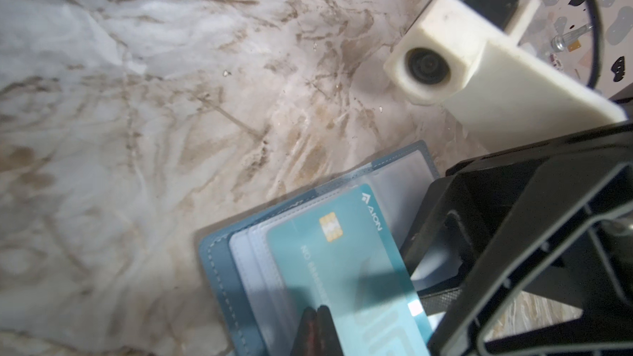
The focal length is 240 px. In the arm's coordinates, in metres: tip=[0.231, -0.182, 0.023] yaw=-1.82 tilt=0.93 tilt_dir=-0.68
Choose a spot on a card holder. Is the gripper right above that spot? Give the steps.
Card holder: pixel (215, 269)
Where the gripper would land: (301, 314)
Offset right in the image ≈ -0.038 m
Offset up in the image ≈ 0.017 m
Image right, in the arm's axes = (cos(yaw), sin(yaw)) = (cos(-1.82), sin(-1.82)) = (-0.247, -0.969)
Image up, in the arm's axes = (-sin(yaw), cos(yaw)) = (0.969, -0.247)
Move = offset right · image right + offset up · image up = -0.038 · (-0.247, -0.969) + 0.017 · (0.969, -0.247) = (0.026, 0.033) m
New position = tip + move = (0.231, -0.182) + (0.026, 0.033) = (0.257, -0.149) m
Length of the move = √(0.026² + 0.033²) = 0.042 m
Lined up (within 0.02 m)? 0.042 ≥ 0.02, so no
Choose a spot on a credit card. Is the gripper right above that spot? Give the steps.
Credit card: pixel (347, 269)
Where the gripper would land: (301, 314)
Offset right in the image ≈ 0.012 m
Offset up in the image ≈ 0.018 m
Image right, in the arm's axes = (cos(yaw), sin(yaw)) = (cos(-1.82), sin(-1.82)) = (-0.247, -0.969)
Image up, in the arm's axes = (-sin(yaw), cos(yaw)) = (0.969, -0.247)
Move = offset right · image right + offset up · image up = 0.012 · (-0.247, -0.969) + 0.018 · (0.969, -0.247) = (0.014, -0.016) m
New position = tip + move = (0.231, -0.182) + (0.014, -0.016) = (0.245, -0.198) m
Length of the move = √(0.014² + (-0.016)²) = 0.021 m
Lined up (within 0.02 m)? 0.021 ≥ 0.02, so no
